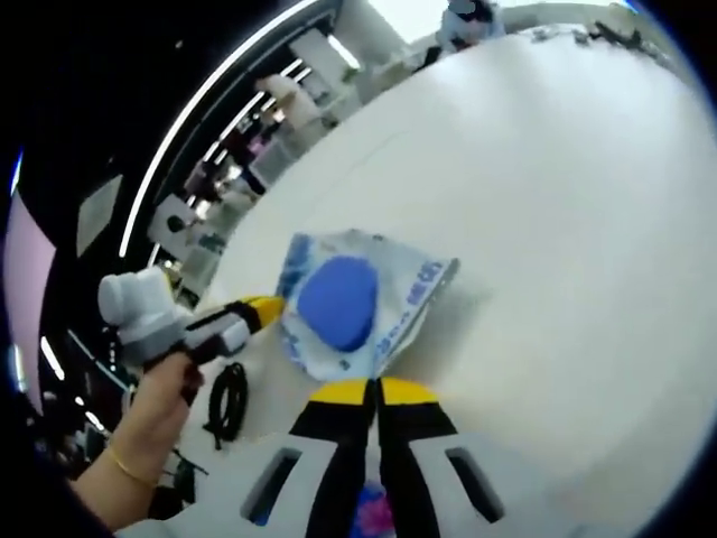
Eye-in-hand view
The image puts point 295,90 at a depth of 169cm.
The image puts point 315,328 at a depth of 19cm.
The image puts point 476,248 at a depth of 16cm.
